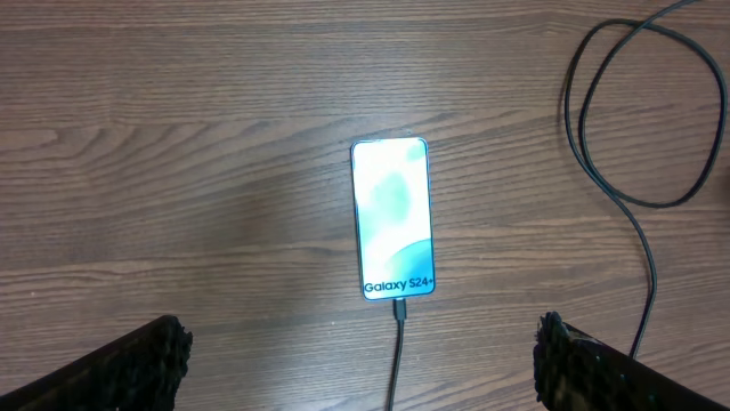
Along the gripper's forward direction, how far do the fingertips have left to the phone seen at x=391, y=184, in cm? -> About 26.8 cm.
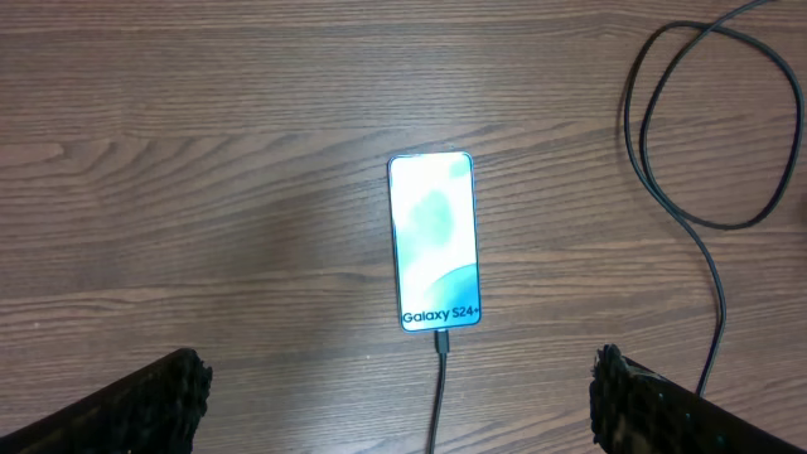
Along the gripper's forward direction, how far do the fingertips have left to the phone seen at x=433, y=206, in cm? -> About 26.7 cm.
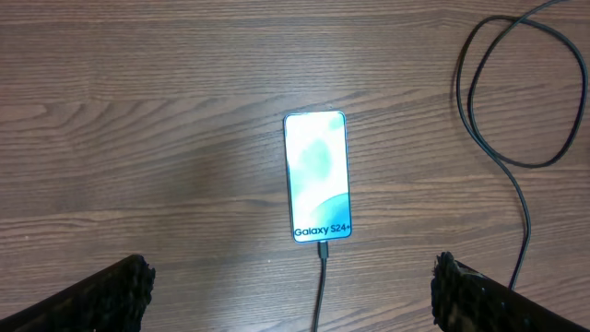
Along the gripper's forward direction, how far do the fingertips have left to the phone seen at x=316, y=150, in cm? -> About 26.7 cm.
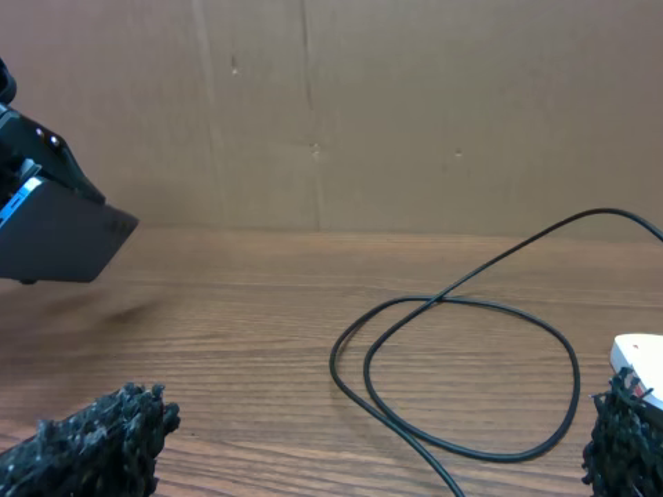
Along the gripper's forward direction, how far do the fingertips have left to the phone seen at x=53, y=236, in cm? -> About 22.9 cm.
